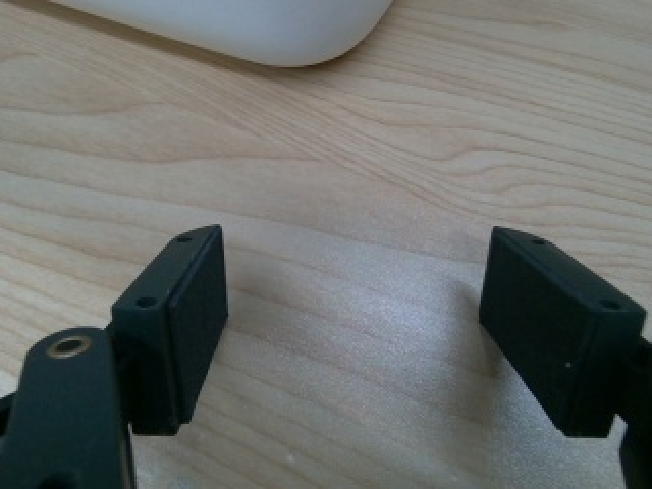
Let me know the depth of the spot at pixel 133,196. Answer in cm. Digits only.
12.1
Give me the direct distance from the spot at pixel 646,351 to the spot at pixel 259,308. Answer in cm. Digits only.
7.5
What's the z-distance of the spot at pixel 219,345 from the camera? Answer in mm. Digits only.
102
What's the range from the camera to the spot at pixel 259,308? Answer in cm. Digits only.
10.6
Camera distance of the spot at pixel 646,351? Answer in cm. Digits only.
6.5
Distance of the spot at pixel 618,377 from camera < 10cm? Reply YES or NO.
YES
